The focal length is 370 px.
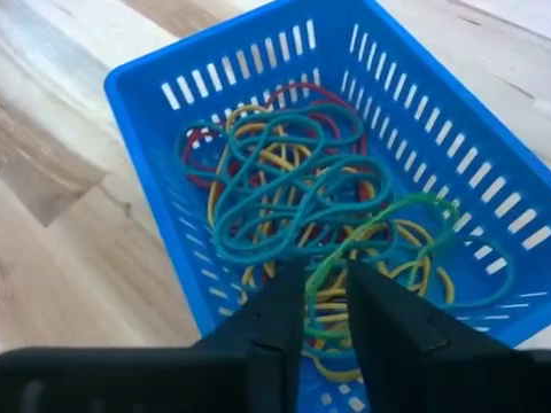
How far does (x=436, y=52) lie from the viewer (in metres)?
0.21

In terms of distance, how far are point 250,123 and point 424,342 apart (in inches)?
5.62

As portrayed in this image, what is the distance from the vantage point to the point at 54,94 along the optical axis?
0.23 metres

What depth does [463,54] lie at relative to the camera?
8.27 inches

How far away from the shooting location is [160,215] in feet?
0.40

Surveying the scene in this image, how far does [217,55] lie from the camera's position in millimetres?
161

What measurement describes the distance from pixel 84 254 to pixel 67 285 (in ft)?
0.05

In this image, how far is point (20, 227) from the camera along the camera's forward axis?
192 millimetres

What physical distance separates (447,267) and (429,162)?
0.146 ft

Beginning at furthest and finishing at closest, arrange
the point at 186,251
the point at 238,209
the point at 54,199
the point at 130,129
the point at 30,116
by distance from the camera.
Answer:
the point at 30,116 → the point at 54,199 → the point at 238,209 → the point at 130,129 → the point at 186,251

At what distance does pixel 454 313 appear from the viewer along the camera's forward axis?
14.0 cm

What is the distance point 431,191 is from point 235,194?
8.6 cm

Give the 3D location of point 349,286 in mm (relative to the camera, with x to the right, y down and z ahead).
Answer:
(20, 21, 98)

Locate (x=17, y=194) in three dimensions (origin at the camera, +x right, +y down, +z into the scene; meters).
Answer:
(-0.136, -0.006, 0.201)

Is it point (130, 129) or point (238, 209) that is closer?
point (130, 129)

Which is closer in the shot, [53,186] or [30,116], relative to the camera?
[53,186]

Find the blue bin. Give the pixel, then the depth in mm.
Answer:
(157, 83), 157 mm

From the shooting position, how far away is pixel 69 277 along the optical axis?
0.581ft
